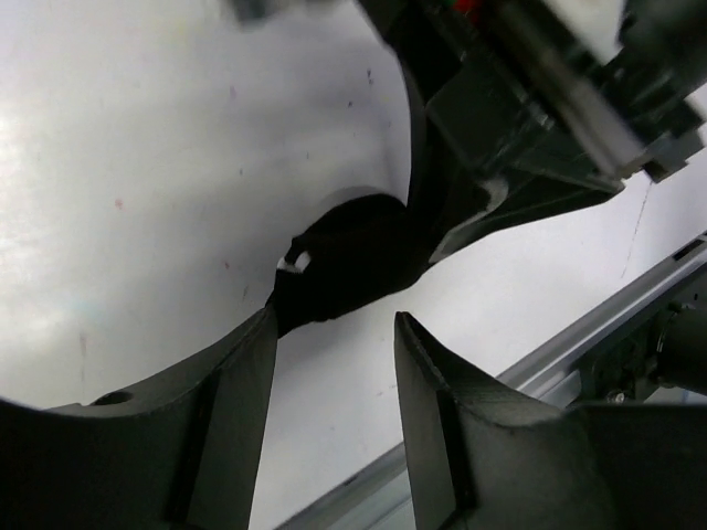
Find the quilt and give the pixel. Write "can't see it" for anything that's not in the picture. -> can't see it
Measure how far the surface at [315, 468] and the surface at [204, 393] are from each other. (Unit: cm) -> 14.4
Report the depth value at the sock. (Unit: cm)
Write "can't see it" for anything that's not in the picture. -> 16.6
